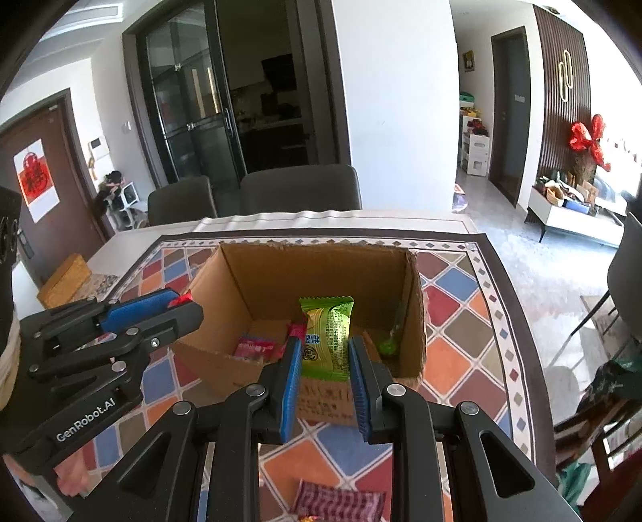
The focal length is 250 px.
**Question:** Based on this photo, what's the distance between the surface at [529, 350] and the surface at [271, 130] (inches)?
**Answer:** 136.7

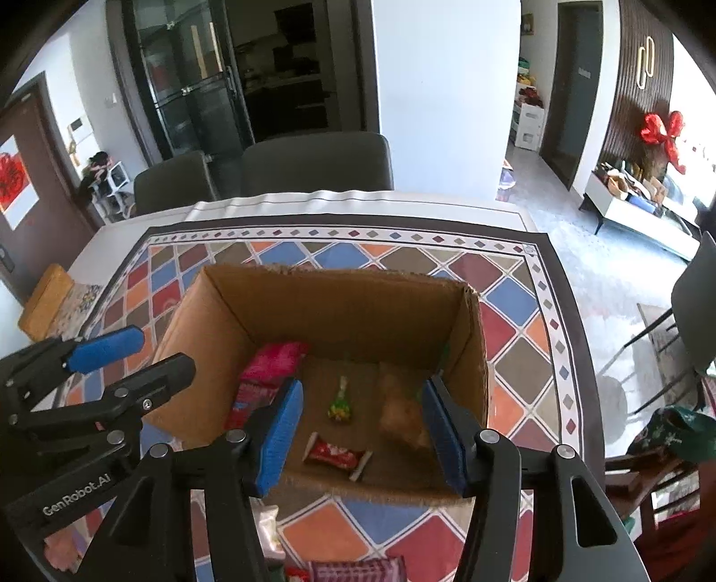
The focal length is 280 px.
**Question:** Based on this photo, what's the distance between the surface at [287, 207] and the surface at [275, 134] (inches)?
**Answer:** 119.9

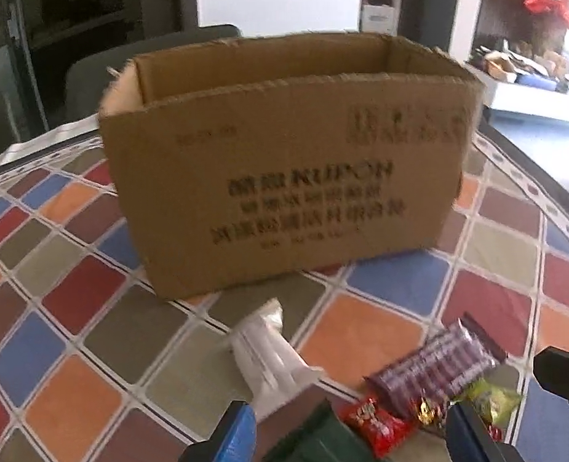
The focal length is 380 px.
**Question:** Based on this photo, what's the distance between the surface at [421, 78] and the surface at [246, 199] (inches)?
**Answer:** 4.9

